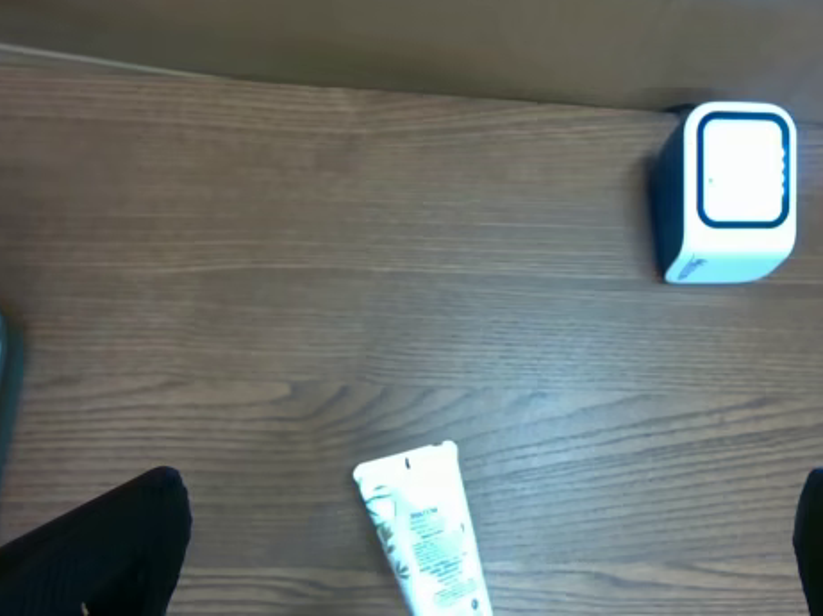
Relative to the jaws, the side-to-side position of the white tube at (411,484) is 48mm left.
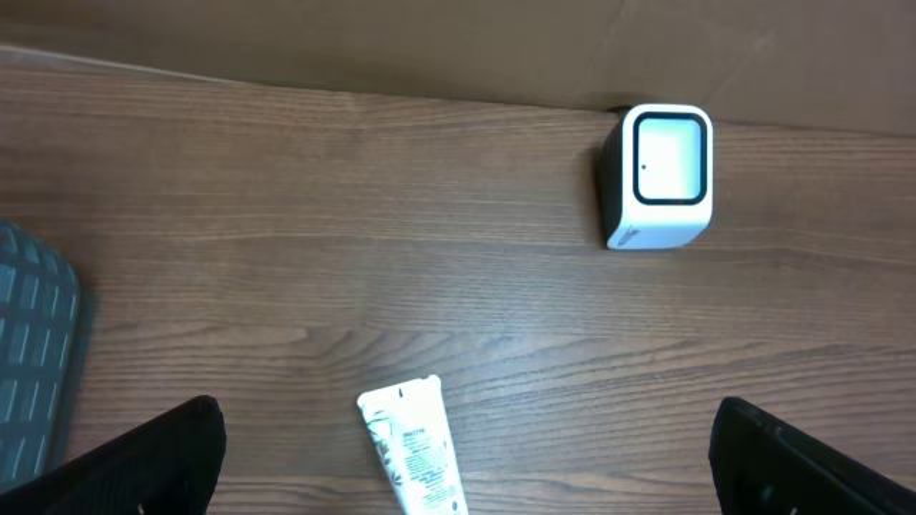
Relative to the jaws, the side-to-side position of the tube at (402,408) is 48mm left.
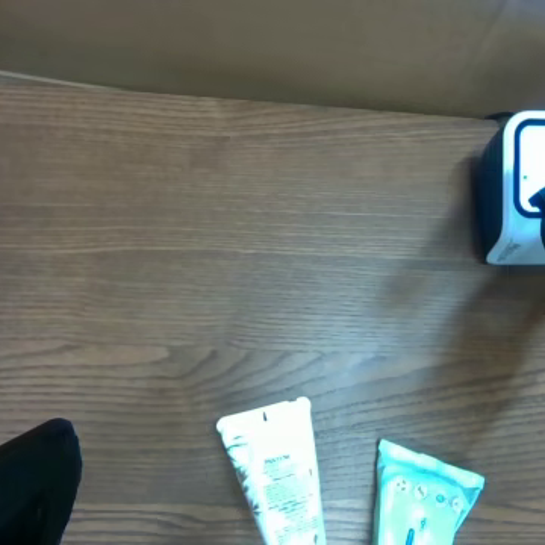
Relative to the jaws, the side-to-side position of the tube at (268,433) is 46mm left.
